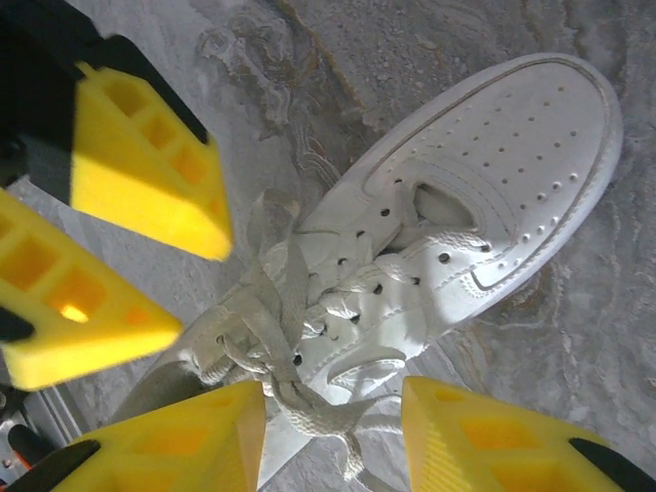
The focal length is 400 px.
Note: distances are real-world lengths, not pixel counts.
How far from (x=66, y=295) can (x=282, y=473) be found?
0.197 metres

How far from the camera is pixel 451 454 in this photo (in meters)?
0.060

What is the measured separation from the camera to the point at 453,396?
8.0 centimetres

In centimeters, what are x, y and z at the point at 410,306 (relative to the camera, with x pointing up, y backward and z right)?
(-2.2, -14.7, 3.0)

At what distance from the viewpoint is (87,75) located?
0.345 ft

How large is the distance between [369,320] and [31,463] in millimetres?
322

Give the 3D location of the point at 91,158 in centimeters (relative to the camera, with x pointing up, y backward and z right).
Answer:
(2.7, -12.0, -7.2)

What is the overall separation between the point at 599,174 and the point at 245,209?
193 millimetres

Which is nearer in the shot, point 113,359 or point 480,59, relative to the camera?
point 113,359

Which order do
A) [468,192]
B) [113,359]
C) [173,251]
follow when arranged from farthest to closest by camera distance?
[173,251], [468,192], [113,359]

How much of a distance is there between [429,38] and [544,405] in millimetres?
201

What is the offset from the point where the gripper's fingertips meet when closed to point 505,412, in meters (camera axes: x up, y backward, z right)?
(0.005, 0.021, 0.031)

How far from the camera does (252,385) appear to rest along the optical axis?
86 millimetres

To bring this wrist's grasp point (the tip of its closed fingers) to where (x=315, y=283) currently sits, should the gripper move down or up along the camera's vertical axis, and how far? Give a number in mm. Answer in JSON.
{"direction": "up", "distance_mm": 22}

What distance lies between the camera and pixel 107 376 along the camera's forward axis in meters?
0.301

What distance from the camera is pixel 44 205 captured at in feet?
1.127

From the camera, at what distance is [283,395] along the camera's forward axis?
118 mm

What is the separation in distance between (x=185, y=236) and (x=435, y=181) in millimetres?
91

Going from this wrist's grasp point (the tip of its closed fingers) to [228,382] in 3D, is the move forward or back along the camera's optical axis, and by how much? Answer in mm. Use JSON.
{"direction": "forward", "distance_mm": 40}

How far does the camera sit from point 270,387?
124 millimetres

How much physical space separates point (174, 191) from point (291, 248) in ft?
0.189

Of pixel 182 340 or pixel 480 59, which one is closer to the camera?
pixel 182 340

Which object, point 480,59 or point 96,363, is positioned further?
point 480,59

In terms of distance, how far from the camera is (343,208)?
177mm

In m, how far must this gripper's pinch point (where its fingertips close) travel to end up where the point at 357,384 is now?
0.062

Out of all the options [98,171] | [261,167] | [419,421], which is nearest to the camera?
[419,421]

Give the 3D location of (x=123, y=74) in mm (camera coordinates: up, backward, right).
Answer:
(49, -113, -59)
